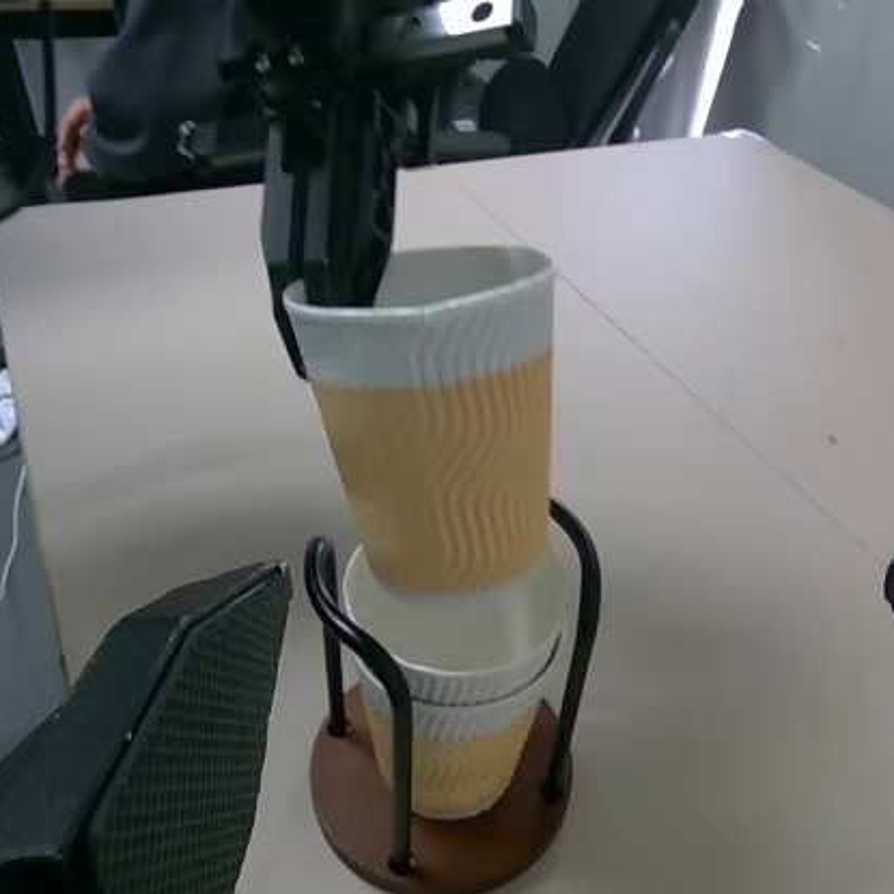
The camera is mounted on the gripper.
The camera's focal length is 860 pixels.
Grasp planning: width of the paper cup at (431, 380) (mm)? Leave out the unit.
57
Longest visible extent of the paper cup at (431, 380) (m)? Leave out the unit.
0.095
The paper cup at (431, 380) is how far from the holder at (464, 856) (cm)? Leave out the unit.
19.0
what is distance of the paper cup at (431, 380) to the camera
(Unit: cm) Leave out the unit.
19.4
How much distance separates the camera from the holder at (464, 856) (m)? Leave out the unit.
0.305
